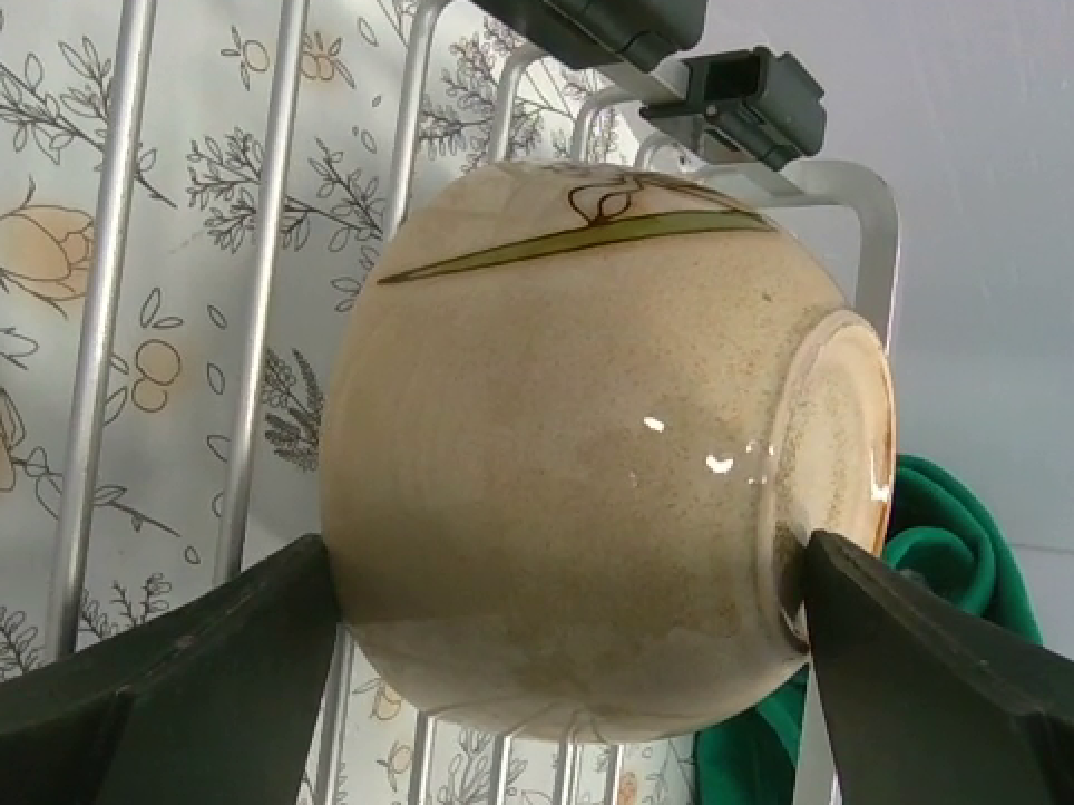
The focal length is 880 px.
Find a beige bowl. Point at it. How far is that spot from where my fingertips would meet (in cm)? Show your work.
Where the fingertips would meet: at (572, 553), depth ≈ 14.9 cm
Beige bowl: at (611, 395), depth ≈ 11.6 cm
Forward = object depth − fingertip depth = 11.6 − 14.9 = -3.3 cm
Right of the fingertips ≈ 0.6 cm
Down from the fingertips ≈ -2.5 cm
Straight-line distance = √(forward² + right² + down²) = √((-3.3)² + 0.6² + (-2.5)²) = 4.2 cm
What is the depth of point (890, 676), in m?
0.10
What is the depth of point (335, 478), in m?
0.13
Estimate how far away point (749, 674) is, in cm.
12.8
